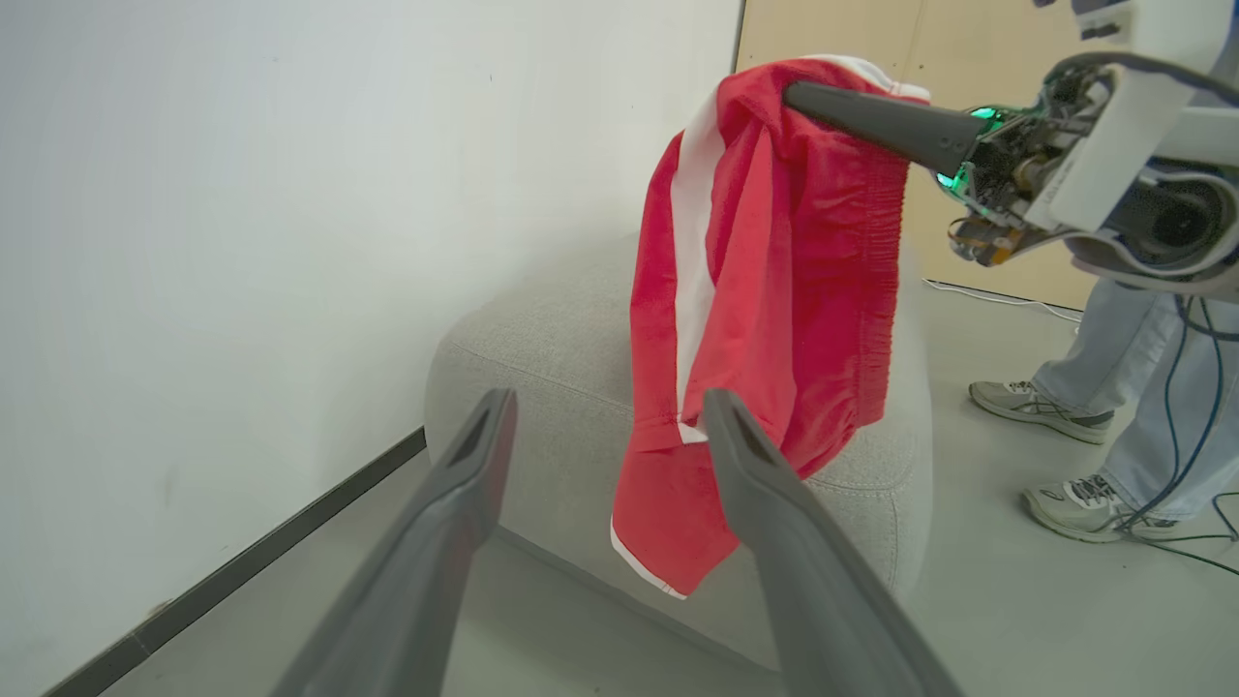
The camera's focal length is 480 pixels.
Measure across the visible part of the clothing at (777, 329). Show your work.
Actual span ≈ 13.2 cm
Edge pixels: (630, 308), (891, 346)
Span in the image = √((891 − 630)² + (346 − 308)²) = 264 px
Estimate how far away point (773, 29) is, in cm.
151.2
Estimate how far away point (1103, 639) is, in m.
0.576
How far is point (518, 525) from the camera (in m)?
0.529
